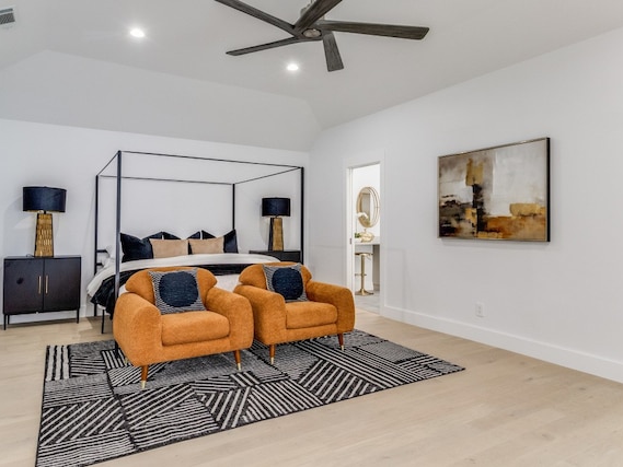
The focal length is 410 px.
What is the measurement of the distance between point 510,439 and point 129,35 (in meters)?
4.36

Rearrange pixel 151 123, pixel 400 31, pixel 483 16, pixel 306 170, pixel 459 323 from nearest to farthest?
1. pixel 400 31
2. pixel 483 16
3. pixel 459 323
4. pixel 151 123
5. pixel 306 170

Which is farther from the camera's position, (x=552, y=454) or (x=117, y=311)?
(x=117, y=311)

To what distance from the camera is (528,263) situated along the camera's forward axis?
3.81 metres

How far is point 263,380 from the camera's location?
3098 millimetres

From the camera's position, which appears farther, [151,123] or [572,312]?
[151,123]

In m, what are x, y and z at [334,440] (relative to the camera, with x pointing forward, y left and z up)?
(2.25, -0.12, -1.12)

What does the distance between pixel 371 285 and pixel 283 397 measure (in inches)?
192

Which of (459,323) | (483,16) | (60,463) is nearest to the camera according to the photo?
(60,463)

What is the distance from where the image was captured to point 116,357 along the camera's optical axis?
355 centimetres

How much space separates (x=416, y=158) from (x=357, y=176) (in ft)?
8.21

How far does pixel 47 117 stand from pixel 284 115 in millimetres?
2993

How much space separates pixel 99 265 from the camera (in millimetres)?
5133

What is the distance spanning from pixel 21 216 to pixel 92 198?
2.59ft

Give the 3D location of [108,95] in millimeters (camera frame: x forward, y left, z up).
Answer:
(4792, 2385, 1624)

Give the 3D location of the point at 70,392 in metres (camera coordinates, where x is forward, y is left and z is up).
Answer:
(2.78, 1.65, -1.09)

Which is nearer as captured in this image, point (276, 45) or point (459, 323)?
point (276, 45)

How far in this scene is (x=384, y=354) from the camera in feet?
12.4

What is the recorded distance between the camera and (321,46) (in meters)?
4.17

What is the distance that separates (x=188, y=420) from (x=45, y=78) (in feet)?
13.3

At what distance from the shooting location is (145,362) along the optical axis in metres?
2.87

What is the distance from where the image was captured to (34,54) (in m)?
4.11

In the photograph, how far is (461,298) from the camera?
4.40 metres
